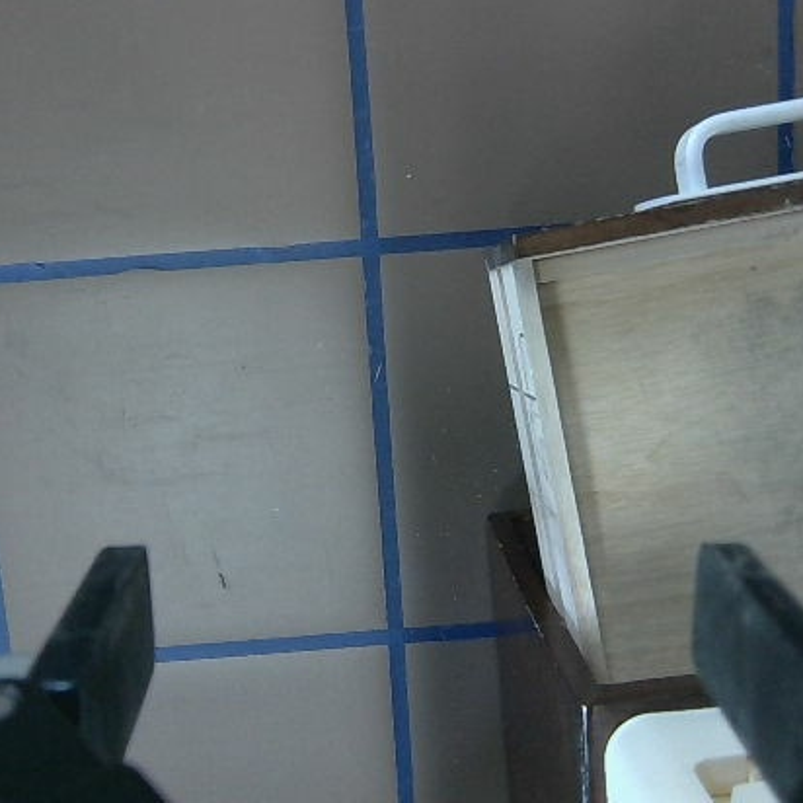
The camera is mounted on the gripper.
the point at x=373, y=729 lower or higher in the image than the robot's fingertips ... lower
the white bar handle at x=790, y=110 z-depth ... 14.8 inches
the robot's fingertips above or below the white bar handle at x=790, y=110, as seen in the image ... below
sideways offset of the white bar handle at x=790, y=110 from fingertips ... 6.4 inches right
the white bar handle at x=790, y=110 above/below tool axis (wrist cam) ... 3.3 inches up
